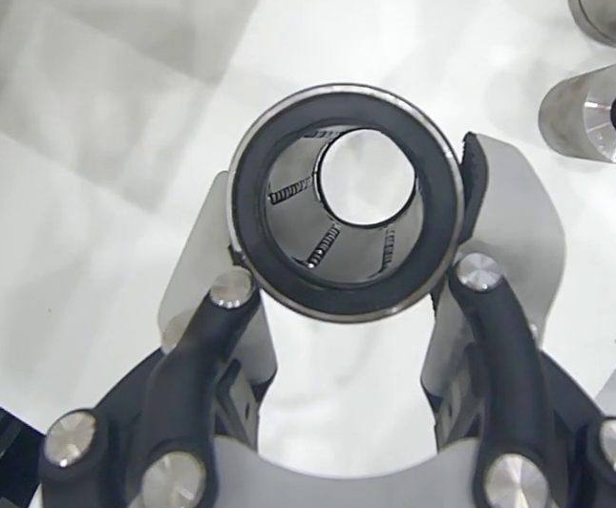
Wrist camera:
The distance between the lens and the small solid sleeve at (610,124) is 14.4 cm.
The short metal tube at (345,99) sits 9.2 cm from the camera.
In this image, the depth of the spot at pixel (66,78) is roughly 23.3 cm.
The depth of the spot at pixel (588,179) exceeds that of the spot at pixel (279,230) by 8.9 cm.
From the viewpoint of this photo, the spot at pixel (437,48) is 19.4 cm away.
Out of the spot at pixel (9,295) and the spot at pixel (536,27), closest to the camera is the spot at pixel (536,27).
